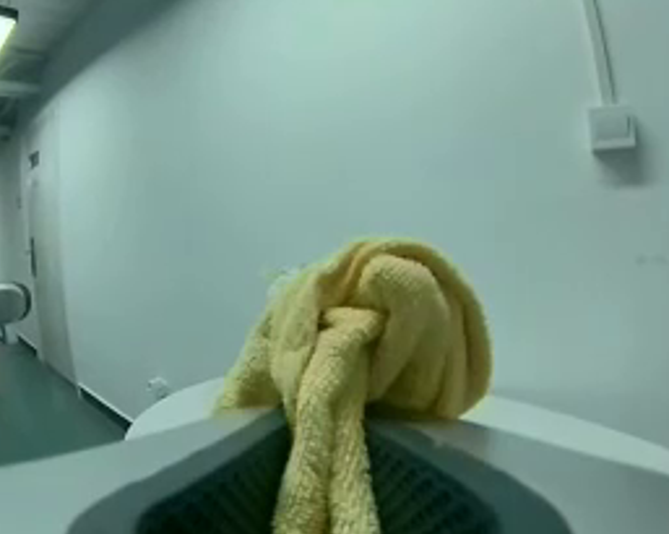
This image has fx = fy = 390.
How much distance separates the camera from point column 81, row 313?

236.1 cm

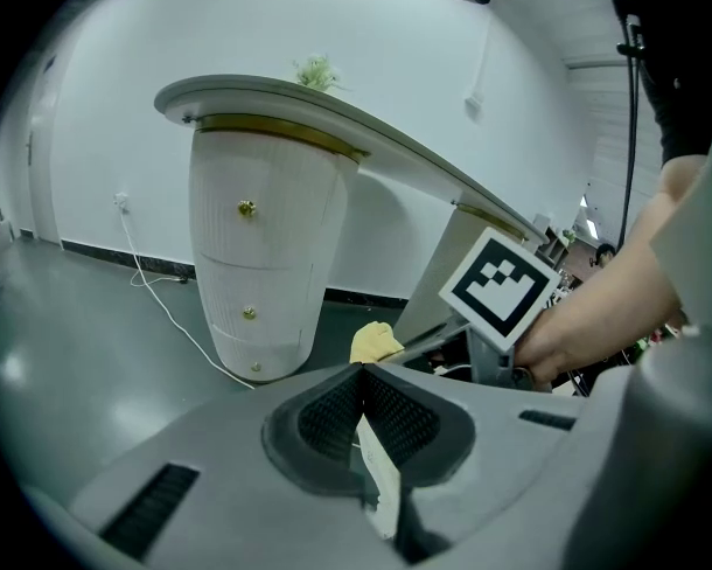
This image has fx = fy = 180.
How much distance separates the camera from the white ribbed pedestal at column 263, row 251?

29.0 cm

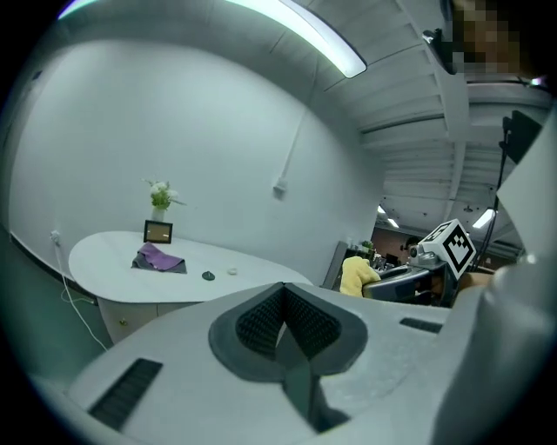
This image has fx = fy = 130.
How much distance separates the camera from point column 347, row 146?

136.2 cm

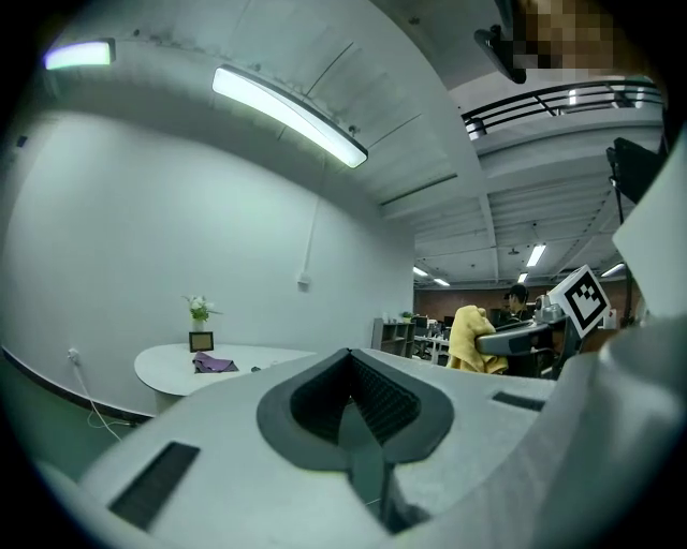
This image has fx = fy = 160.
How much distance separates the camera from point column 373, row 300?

191.4 cm

